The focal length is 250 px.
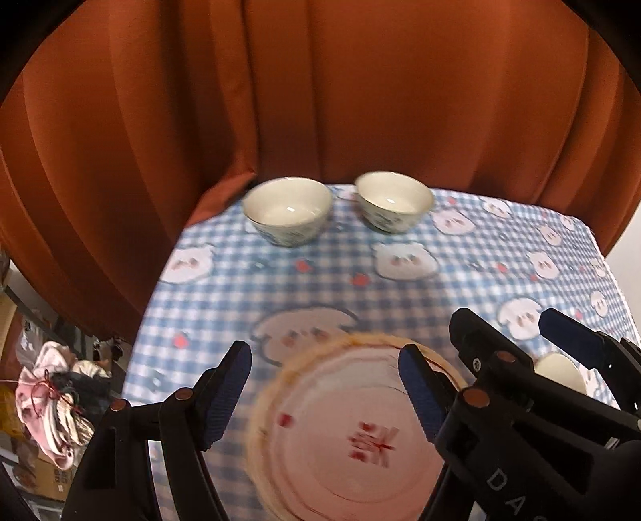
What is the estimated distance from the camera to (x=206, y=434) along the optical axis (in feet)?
0.203

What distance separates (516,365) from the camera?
62 mm

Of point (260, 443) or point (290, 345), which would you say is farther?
point (290, 345)

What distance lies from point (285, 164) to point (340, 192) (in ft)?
0.400

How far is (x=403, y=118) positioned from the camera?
357mm

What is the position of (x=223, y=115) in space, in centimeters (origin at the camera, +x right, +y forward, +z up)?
(-19.1, 36.6, 31.4)

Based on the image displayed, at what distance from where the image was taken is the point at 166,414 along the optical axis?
0.060 metres

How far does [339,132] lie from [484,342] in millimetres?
419

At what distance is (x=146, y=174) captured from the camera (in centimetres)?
33.8

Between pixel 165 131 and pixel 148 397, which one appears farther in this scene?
pixel 165 131

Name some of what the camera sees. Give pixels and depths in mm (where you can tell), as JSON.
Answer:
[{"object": "orange curtain", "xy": [321, 100], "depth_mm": 331}, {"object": "greenish plate", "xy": [561, 371]}, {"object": "checked tablecloth", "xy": [461, 273], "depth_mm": 338}]

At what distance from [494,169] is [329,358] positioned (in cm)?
55.6

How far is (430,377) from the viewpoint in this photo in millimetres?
81

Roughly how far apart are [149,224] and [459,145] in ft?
2.198

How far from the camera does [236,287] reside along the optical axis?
1.045 feet

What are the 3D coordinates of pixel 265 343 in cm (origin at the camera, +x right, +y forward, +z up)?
(-6.6, 26.9, -7.2)

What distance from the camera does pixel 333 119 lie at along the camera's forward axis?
0.363m

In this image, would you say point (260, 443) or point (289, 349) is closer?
point (260, 443)
